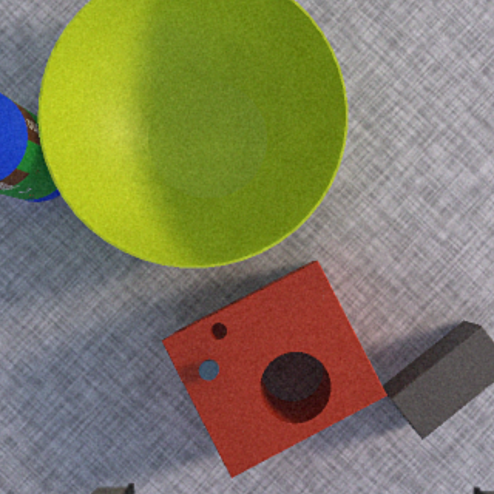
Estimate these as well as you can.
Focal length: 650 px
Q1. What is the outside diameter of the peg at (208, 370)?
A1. about 0.011 m

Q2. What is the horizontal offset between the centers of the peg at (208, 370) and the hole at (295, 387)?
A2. about 0.050 m

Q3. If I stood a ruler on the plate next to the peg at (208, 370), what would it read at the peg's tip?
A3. about 0.007 m

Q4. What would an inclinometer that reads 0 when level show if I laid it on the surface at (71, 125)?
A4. about 65°

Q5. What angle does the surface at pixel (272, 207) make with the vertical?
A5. about 43°

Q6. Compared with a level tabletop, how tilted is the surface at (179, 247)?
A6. about 60°

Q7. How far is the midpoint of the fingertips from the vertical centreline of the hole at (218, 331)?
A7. about 0.040 m

